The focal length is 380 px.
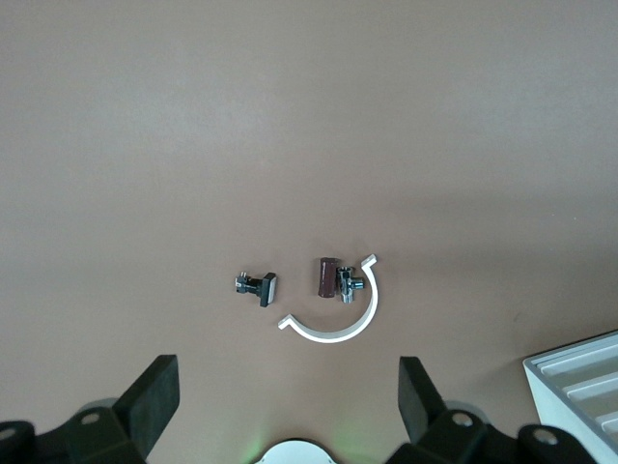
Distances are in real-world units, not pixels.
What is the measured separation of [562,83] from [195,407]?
0.814m

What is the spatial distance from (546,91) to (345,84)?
0.299m

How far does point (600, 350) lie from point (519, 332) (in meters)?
0.126

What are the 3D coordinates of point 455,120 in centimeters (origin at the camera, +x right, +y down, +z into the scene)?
(21.8, -17.6, 56.6)

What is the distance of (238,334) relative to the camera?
2.155 ft

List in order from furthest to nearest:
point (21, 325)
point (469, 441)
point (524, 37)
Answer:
point (21, 325)
point (524, 37)
point (469, 441)

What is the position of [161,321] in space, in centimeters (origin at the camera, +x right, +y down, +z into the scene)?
(-26.5, 15.0, 65.6)

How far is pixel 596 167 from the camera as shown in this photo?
1.884 feet

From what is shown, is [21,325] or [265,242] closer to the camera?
[265,242]

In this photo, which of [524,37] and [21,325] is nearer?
[524,37]

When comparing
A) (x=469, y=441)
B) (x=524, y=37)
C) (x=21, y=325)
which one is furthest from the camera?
(x=21, y=325)

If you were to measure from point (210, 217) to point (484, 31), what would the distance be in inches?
19.66

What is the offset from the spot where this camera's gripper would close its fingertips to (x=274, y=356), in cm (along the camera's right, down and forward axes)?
(-5.6, 15.1, 49.9)

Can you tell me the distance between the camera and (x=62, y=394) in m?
0.694

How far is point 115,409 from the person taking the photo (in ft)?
0.379

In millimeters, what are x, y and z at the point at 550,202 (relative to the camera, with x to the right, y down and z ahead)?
(378, -53, 588)

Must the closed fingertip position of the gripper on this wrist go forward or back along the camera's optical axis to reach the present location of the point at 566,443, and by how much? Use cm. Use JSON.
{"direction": "back", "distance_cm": 7.1}

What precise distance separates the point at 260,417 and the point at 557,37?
2.575 feet

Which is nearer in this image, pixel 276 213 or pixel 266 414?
pixel 276 213

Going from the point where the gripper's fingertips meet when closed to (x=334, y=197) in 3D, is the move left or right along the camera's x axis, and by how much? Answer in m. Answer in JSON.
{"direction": "right", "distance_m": 0.046}

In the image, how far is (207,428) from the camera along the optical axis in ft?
2.300

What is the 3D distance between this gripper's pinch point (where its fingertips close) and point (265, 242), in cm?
46.2

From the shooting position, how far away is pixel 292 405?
684 millimetres

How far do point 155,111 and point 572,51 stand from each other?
62.6cm

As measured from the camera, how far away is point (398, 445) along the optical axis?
0.695 meters

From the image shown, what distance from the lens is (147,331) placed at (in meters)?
0.661

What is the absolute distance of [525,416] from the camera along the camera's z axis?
2.208ft
